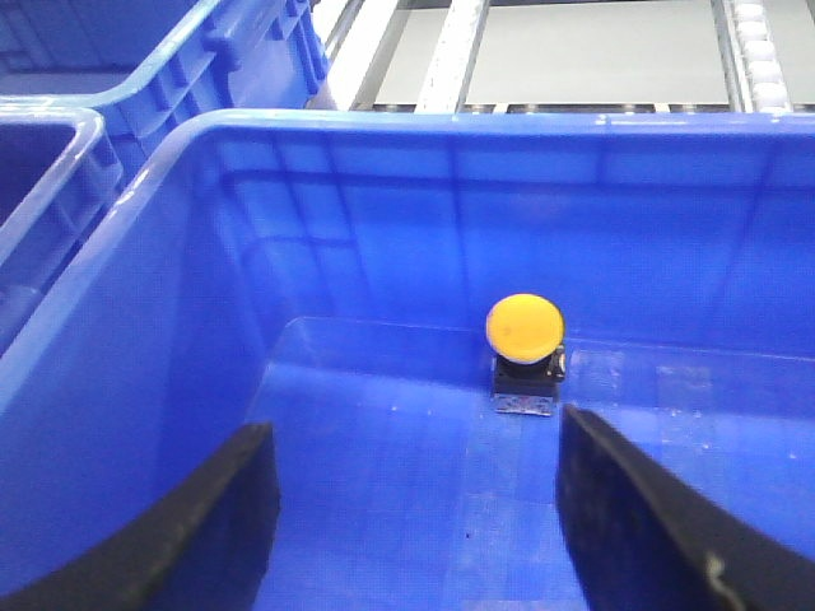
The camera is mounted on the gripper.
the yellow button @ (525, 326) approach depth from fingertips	179 millimeters
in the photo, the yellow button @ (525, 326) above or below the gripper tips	Above
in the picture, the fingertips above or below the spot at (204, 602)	Above
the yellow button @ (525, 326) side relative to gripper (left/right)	Right
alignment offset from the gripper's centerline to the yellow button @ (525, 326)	57 millimeters to the right, 51 millimeters down
